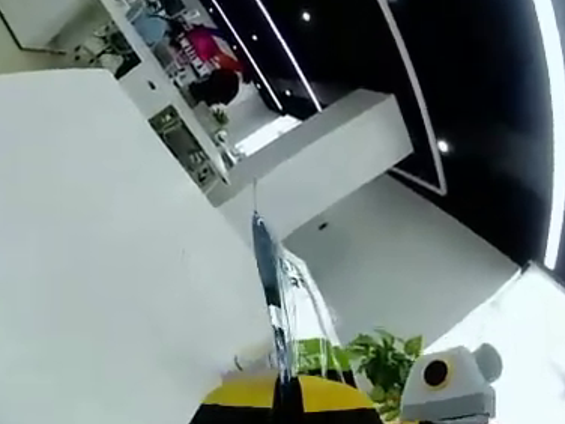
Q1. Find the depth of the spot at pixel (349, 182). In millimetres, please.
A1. Approx. 3157 millimetres.

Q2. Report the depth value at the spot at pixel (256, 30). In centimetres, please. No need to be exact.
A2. Approx. 522 centimetres.

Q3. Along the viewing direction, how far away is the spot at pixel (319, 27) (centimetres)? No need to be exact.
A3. Approx. 355 centimetres.

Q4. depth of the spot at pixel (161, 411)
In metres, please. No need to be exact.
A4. Approx. 0.24 metres.

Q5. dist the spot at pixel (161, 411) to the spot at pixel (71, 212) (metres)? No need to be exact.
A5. Approx. 0.24 metres.

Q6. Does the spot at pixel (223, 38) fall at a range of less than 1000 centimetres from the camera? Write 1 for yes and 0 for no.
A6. 1

